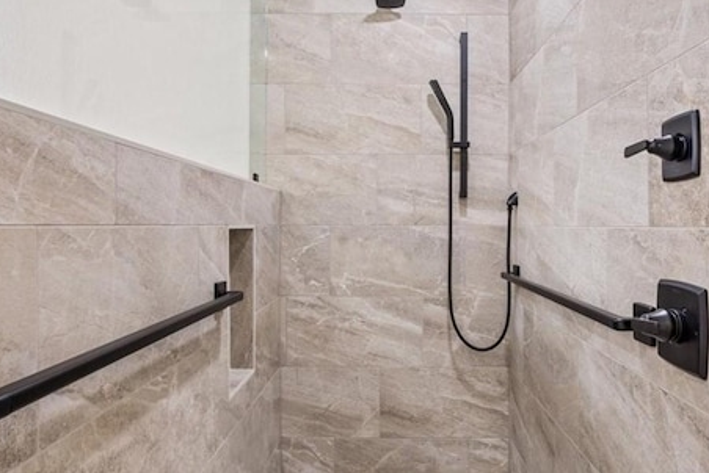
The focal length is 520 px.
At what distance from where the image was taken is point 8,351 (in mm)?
622

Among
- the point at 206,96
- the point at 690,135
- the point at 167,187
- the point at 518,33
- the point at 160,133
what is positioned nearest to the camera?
the point at 690,135

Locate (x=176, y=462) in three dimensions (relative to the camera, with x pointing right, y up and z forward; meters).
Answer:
(-0.35, -0.44, 1.06)

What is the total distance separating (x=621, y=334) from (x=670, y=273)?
229 mm

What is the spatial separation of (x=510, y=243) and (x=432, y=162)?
1.47ft

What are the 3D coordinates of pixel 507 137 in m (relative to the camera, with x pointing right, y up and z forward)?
(0.62, 0.40, 2.03)

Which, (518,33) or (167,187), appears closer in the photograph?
(167,187)

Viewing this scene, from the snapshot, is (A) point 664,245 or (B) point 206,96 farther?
(B) point 206,96

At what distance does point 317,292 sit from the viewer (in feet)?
6.87

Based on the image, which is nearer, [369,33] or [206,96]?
[206,96]

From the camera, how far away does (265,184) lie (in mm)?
2057

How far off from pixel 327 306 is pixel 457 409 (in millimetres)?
667

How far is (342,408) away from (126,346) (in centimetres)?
144

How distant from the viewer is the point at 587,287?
123 centimetres

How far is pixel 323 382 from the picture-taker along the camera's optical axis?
2104 mm

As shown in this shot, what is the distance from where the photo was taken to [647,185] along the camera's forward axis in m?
0.92

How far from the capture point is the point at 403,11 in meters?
2.05

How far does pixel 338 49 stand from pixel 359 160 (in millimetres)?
458

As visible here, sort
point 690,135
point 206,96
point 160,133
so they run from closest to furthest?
1. point 690,135
2. point 160,133
3. point 206,96

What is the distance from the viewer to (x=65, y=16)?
95cm

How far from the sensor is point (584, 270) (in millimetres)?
1244

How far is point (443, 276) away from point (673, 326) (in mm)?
1277

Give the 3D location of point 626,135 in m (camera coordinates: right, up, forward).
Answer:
(0.55, 0.20, 1.00)
